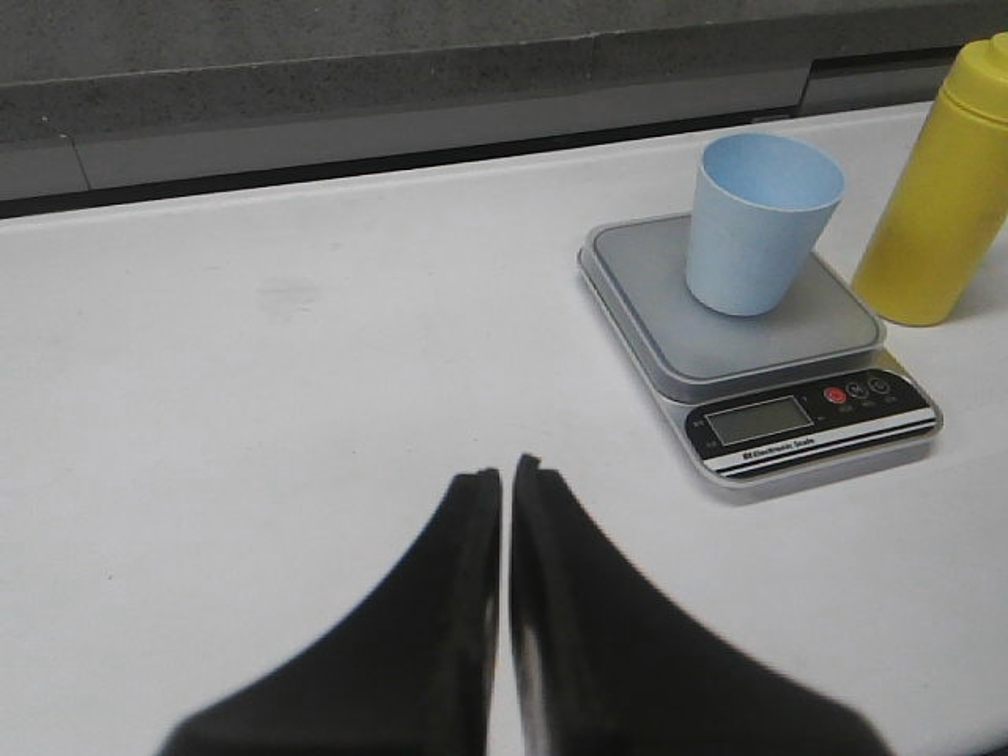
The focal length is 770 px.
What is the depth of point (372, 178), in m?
0.599
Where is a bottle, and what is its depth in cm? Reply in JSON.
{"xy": [944, 183], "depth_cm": 46.0}
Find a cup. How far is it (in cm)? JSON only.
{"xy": [759, 219], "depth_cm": 38.7}
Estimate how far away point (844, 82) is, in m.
0.703
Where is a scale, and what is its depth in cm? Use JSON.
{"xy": [756, 340], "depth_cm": 43.6}
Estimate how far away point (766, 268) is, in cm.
41.4
